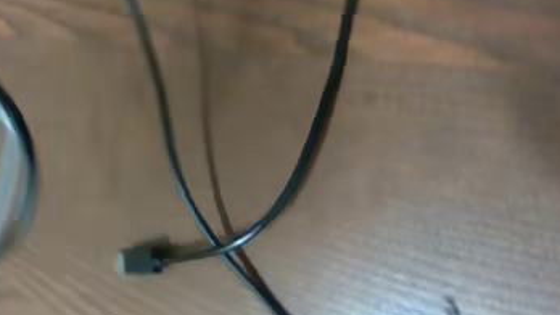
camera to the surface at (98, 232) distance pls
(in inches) 12.6 in.
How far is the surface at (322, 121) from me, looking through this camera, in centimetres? 24.9 cm.
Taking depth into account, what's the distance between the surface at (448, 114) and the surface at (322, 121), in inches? 2.3 in.
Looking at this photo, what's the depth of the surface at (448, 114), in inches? 8.6 in.
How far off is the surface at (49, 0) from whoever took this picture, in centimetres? 37.2 cm.
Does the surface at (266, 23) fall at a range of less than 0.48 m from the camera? Yep.
